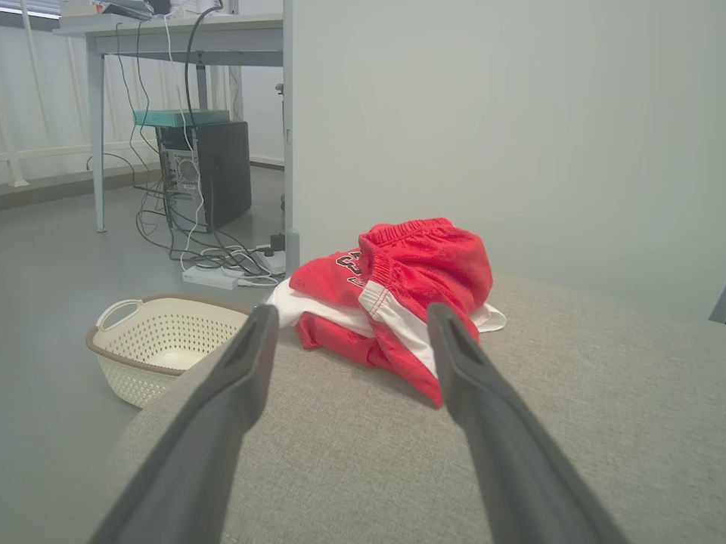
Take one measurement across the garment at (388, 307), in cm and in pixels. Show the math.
True size ≈ 15.0 cm
Edge pixels: (348, 358), (454, 226)
Apparent size = √((454 - 348)² + (358 - 226)²) = 169 px
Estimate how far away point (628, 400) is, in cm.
28.2
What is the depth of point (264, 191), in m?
2.30
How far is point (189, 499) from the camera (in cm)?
5.6
